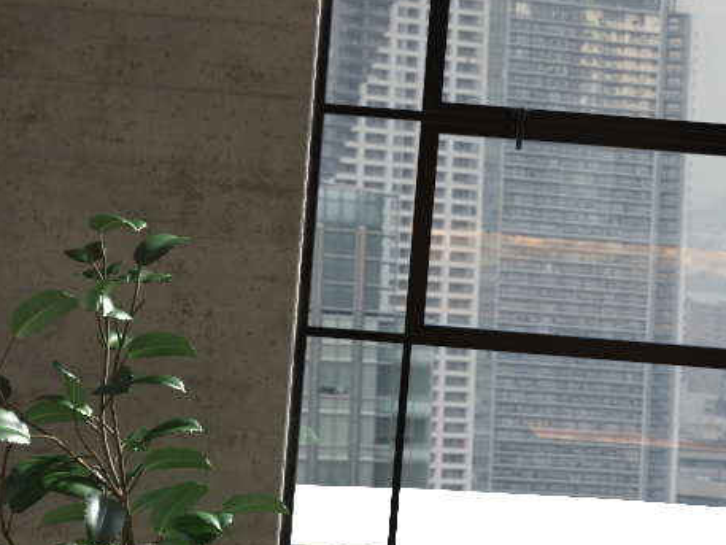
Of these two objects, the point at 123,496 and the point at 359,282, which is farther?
the point at 359,282

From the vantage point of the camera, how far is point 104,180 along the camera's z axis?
3.90 m

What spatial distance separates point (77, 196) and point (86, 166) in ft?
0.29

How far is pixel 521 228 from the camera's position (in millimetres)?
3938

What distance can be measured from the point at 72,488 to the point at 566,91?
5.62 ft

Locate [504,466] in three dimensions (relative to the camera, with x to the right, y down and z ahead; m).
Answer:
(0.40, 0.55, 3.95)

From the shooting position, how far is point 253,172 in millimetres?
3887

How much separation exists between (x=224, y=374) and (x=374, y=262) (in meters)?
0.52

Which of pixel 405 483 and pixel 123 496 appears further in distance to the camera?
pixel 405 483

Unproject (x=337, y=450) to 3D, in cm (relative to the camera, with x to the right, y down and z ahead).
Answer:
(-7, 50, 397)

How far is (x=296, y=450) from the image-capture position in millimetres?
3946

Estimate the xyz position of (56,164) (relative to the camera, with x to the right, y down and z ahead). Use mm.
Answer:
(-843, -297, 3903)

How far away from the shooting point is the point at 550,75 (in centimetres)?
393

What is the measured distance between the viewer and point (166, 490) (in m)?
3.44

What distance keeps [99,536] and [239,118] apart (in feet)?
4.12

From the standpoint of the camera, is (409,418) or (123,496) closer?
(123,496)

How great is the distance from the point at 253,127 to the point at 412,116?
0.44m

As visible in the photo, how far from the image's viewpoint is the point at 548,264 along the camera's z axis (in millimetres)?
3939

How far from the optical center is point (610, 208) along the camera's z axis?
393cm

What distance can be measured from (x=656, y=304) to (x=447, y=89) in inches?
33.1

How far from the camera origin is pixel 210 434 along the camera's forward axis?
3907 millimetres
